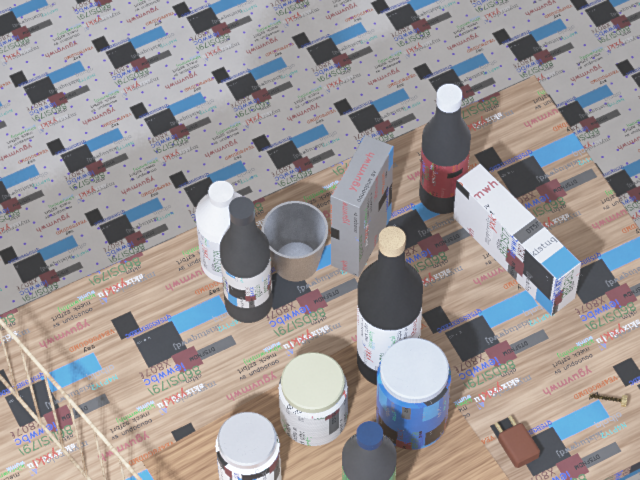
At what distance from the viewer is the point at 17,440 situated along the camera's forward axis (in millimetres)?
2800

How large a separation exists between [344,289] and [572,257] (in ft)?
0.956

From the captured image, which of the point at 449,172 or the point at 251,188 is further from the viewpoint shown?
the point at 251,188

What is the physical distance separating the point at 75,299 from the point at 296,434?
13.51 inches

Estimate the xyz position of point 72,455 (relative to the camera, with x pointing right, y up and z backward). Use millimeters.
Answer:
(-298, -259, -2790)

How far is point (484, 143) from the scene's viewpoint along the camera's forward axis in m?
3.004

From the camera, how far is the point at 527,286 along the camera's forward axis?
9.461ft

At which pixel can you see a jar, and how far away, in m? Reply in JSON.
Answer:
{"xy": [313, 399], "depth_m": 2.708}

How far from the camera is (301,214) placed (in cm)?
288.4

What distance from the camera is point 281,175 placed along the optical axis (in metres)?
3.980

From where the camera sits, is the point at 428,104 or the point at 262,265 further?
the point at 428,104

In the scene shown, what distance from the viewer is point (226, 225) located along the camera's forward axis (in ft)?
9.175

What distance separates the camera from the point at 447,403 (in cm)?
273.3

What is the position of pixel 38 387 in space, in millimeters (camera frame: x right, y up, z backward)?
(-344, -180, -2835)

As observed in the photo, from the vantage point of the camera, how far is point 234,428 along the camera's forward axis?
2660 mm

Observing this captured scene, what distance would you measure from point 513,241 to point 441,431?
25.2 cm

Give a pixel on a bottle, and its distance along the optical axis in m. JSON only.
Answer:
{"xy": [387, 303], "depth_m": 2.657}

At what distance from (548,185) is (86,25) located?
1.402 meters
